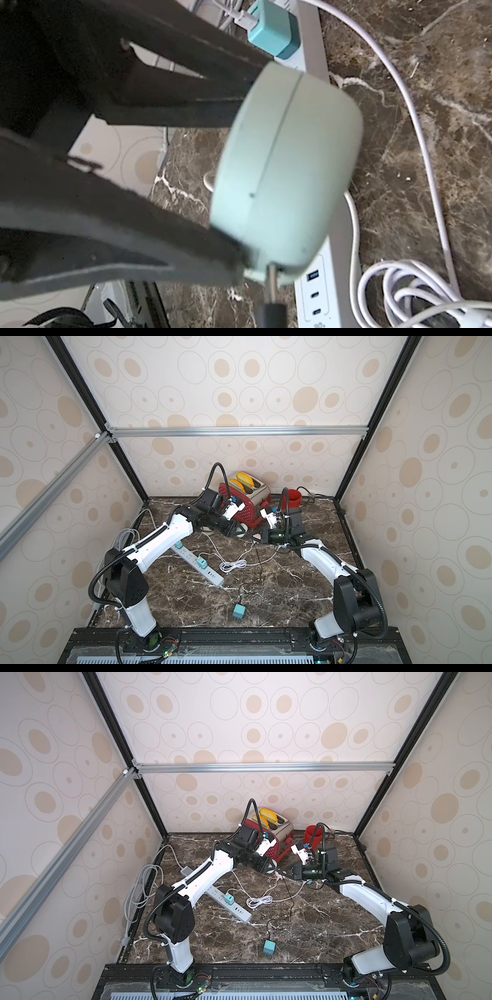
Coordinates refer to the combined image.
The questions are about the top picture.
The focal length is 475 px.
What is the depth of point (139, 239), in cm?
9.7
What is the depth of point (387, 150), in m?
0.366
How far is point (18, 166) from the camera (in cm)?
9.3
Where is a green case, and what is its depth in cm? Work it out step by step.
Pixel: (285, 175)
Opposite edges: (222, 153), (342, 198)
Apparent size = sqrt((342 - 222)^2 + (198 - 153)^2) = 128 px
Real size: about 2.5 cm
Distance from the camera = focal length * real size / apparent size = 475 * 2.5 / 128 = 9.3 cm
